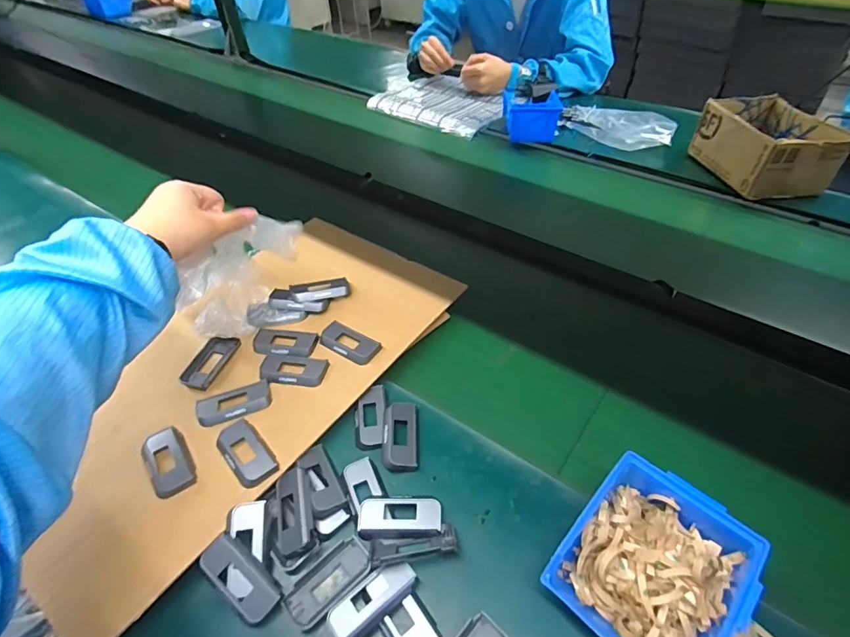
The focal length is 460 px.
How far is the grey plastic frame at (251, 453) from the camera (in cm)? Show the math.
Edge pixels: (228, 425), (265, 480)
Physical size ≈ 6.6 cm
Size in pixels = √((265 − 228)² + (480 − 425)²) = 66 px
Depth = focal length × physical size ÷ size in pixels = 460 × 6.6 ÷ 66 = 46.0 cm
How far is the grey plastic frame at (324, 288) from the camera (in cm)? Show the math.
Edge pixels: (293, 295), (350, 286)
Physical size ≈ 7.7 cm
Size in pixels = √((350 − 293)² + (295 − 286)²) = 58 px
Depth = focal length × physical size ÷ size in pixels = 460 × 7.7 ÷ 58 = 61.1 cm
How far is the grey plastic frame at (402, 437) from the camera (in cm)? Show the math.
Edge pixels: (400, 402), (400, 471)
Physical size ≈ 7.4 cm
Size in pixels = 471 − 402 = 69 px
Depth = focal length × physical size ÷ size in pixels = 460 × 7.4 ÷ 69 = 49.3 cm
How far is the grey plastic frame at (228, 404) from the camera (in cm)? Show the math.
Edge pixels: (196, 416), (270, 392)
Physical size ≈ 8.6 cm
Size in pixels = √((270 − 196)² + (416 − 392)²) = 78 px
Depth = focal length × physical size ÷ size in pixels = 460 × 8.6 ÷ 78 = 50.7 cm
